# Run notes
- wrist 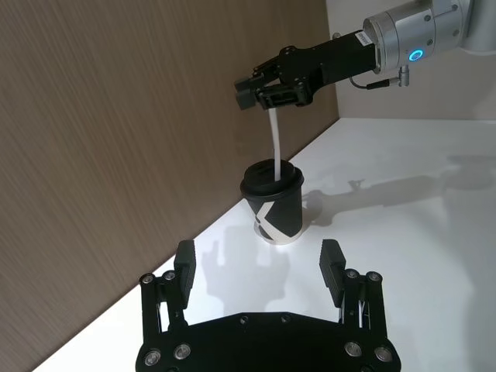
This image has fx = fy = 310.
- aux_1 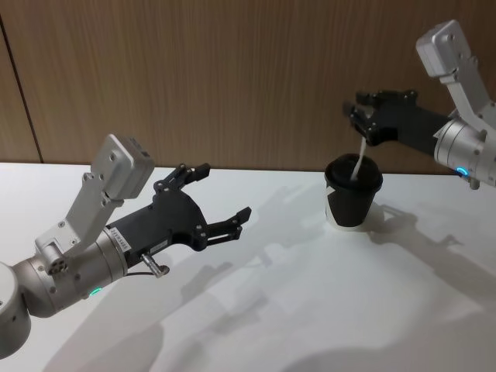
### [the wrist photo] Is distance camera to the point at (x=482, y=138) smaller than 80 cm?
Yes.

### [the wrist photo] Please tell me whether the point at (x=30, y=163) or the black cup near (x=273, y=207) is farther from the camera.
black cup near (x=273, y=207)

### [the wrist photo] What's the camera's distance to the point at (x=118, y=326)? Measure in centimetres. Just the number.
39.4

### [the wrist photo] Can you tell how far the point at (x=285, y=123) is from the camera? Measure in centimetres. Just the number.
66.3

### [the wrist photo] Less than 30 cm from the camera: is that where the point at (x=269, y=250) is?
No.

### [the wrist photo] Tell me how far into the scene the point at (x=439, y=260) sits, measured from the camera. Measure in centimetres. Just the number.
36.5

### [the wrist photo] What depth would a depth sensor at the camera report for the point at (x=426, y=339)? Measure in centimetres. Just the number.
29.2

